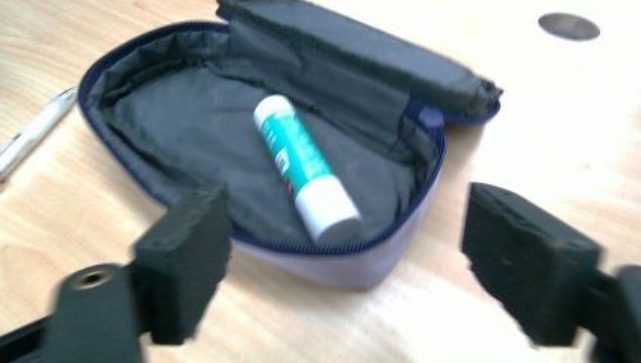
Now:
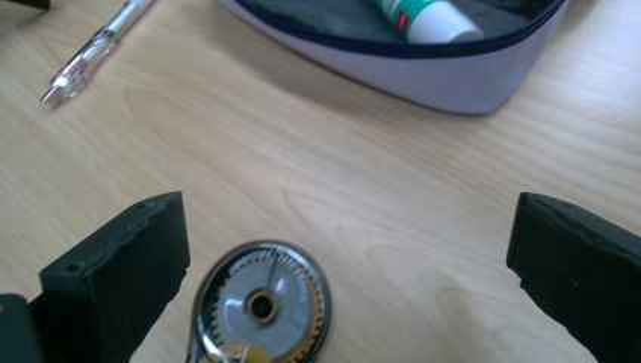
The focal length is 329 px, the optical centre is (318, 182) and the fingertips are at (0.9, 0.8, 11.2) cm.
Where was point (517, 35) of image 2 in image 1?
[383, 237]
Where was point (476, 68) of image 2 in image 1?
[351, 262]
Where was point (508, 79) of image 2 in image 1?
[384, 262]
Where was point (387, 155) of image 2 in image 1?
[272, 337]
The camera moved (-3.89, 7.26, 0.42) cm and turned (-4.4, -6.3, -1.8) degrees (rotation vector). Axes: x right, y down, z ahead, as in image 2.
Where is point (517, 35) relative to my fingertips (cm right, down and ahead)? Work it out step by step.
Match in image 1: (383, 237)
Lens distortion: small
With the camera's turn undone = (383, 237) rotated by (4.4, 6.3, 1.8) degrees = (419, 215)
Parallax in y = 215 - 35 = 180 px
Pixels from centre = 215 - 182 = 33 px
Depth = (focal length * move down - pixels from centre * move ahead) / parallax = (329 * 7.26 - 33 * 0.42) / 180 = (2388.54 - 13.86) / 180 = 2374.68 / 180 = 13.2 cm
Right of the camera ≈ 8.1 cm
Down from the camera ≈ -6.0 cm
From the fingertips = (right, down, depth) - fingertips = (8.1, -6.0, 13.2) - (0.9, 0.8, 11.2) = (7.2, -6.8, 2.0) cm
Would closing now pinch that exact spot? no
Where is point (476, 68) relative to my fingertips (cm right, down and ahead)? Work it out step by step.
Match in image 1: (351, 262)
Lens distortion: small
With the camera's turn undone = (351, 262) rotated by (4.4, 6.3, 1.8) degrees = (385, 238)
Parallax in y = 238 - 68 = 170 px
Pixels from centre = 238 - 182 = 56 px
Depth = (focal length * move down - pixels from centre * move ahead) / parallax = (329 * 7.26 - 56 * 0.42) / 170 = (2388.54 - 23.52) / 170 = 2365.02 / 170 = 13.9 cm
Right of the camera = (x - centre x) * depth / focal length = (476 - 318) * 13.9 / 329 = 6.7 cm
Down from the camera = (y - centre y) * depth / focal length = (68 - 182) * 13.9 / 329 = -4.8 cm
From the fingertips = (right, down, depth) - fingertips = (6.7, -4.8, 13.9) - (0.9, 0.8, 11.2) = (5.8, -5.6, 2.7) cm
Would closing now pinch that exact spot? no
